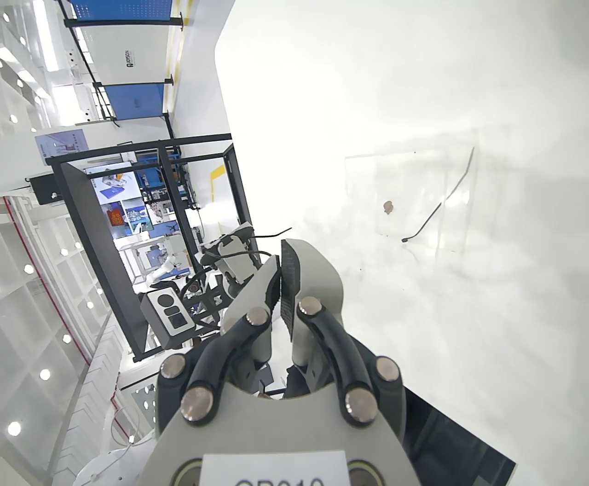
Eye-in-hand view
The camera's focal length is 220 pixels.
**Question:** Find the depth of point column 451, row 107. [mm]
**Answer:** Roughly 163 millimetres.

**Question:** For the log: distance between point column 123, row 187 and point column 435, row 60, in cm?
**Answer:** Roughly 358.3 centimetres.

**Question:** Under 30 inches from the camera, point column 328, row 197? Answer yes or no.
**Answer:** Yes.

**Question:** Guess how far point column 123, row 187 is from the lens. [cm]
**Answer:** Roughly 283.9 centimetres.

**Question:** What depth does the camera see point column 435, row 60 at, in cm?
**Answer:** Roughly 16.1 centimetres.

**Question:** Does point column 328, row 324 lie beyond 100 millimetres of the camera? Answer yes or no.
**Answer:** No.

